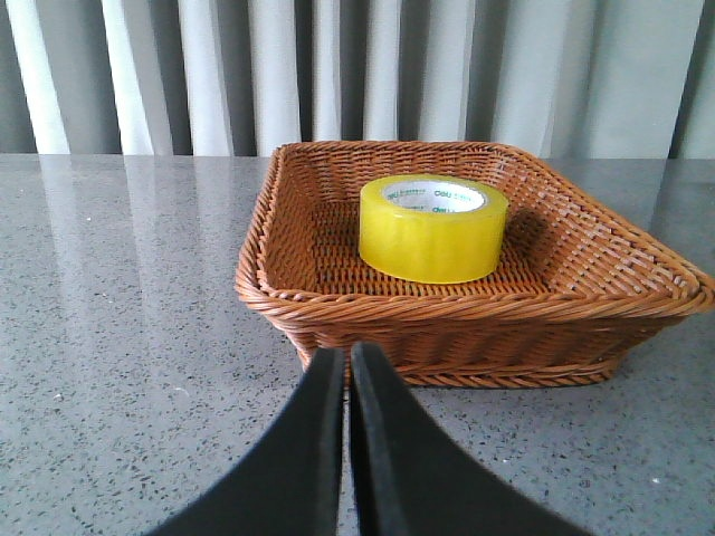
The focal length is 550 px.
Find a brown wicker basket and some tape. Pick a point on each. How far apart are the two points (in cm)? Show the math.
Brown wicker basket: pixel (584, 285), depth ≈ 36.1 cm
Tape: pixel (430, 228), depth ≈ 37.4 cm
Difference in the image plane ≈ 10.6 cm
Depth difference = 37.4 − 36.1 = 1.3 cm
Distance = √(difference in the image plane² + depth difference²) = √(10.6² + 1.3²) = 10.7 cm
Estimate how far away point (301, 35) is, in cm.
72.2
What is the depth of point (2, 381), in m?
0.304
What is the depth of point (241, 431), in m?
0.272
